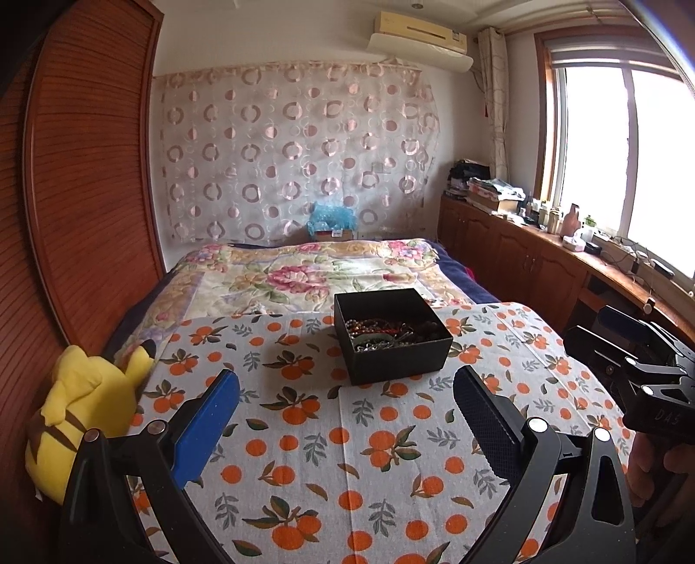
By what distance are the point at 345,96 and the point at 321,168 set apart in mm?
634

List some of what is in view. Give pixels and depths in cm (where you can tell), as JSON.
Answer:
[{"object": "orange-print cloth", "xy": [373, 438], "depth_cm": 24.8}, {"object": "black box", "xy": [393, 342]}, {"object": "yellow plush toy", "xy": [82, 408]}]

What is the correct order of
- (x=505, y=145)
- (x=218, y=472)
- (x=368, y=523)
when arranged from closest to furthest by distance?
(x=368, y=523)
(x=218, y=472)
(x=505, y=145)

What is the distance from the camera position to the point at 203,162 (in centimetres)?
165.8

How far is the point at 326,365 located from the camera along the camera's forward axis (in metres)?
0.339

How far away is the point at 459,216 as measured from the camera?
196.9 cm

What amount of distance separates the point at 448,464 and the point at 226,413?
22.8 cm

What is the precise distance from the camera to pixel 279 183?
1.891m

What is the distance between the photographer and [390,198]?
2.090m

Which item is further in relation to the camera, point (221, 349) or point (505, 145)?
point (505, 145)

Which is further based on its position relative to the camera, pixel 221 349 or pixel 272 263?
pixel 272 263

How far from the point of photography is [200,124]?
1.497 m

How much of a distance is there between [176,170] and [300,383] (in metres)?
2.140

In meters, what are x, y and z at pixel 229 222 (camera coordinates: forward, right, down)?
(1.947, -0.947, -0.583)

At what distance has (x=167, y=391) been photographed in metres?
0.270

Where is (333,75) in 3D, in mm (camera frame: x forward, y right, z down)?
(1527, -104, -1676)

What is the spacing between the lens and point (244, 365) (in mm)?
327

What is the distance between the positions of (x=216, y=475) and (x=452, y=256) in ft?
7.439
